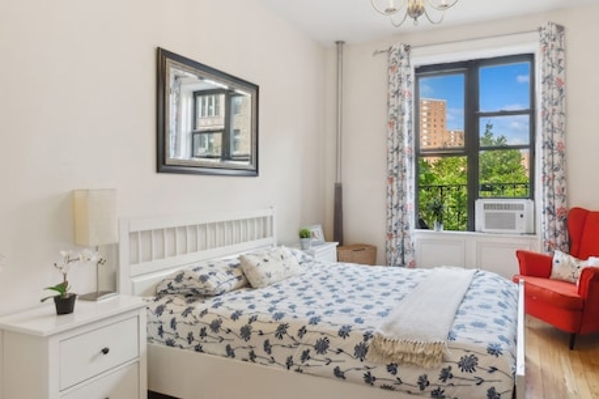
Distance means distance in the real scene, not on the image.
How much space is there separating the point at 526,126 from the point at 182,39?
3477 mm

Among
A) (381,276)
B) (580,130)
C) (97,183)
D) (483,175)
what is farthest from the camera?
(483,175)

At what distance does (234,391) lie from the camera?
226cm

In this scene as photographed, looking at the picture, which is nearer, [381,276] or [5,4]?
[5,4]

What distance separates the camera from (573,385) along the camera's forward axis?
2.61 meters

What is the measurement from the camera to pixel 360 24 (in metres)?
4.26

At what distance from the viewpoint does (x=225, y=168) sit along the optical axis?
3454 mm

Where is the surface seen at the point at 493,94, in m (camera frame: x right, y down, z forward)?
(2.11, -1.14, 4.41)

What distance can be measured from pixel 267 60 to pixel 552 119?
2.76m

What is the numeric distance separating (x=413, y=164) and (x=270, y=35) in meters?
2.08

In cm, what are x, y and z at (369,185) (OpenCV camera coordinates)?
(81, -17, 484)

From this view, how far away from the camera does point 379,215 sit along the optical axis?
4800 mm

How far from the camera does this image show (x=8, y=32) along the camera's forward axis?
2067 millimetres

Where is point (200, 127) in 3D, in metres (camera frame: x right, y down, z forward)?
(-0.73, -0.54, 3.19)

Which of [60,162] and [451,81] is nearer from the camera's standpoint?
[60,162]

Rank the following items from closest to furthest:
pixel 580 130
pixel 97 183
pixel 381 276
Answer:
pixel 97 183 < pixel 381 276 < pixel 580 130

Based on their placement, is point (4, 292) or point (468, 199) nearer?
point (4, 292)

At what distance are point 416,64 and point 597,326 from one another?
10.1 feet

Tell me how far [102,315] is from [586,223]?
3.78m

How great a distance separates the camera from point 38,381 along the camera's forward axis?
1928mm

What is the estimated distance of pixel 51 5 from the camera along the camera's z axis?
7.34 feet

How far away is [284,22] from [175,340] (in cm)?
316

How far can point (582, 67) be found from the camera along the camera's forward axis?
3.76 meters
